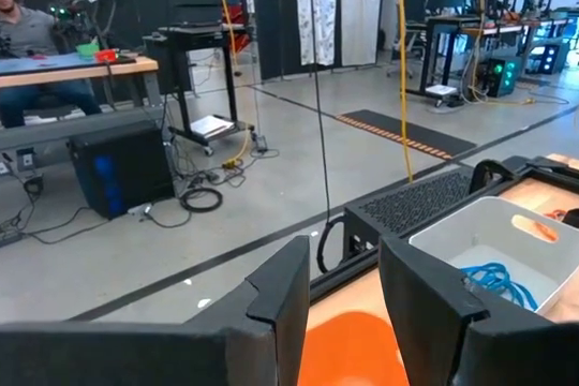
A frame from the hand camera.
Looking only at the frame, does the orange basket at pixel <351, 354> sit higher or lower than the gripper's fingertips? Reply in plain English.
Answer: In the frame, the orange basket at pixel <351, 354> appears lower than the gripper's fingertips.
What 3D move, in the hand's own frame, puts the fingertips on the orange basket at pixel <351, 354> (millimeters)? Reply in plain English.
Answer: The TCP reaches the orange basket at pixel <351, 354> after a tool-frame translation of 25mm right, 193mm down and 157mm forward.
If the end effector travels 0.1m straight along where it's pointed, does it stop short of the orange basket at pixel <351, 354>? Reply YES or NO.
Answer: YES.
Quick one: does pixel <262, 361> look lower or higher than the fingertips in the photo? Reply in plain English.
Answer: Pixel <262, 361> is lower in the photo.
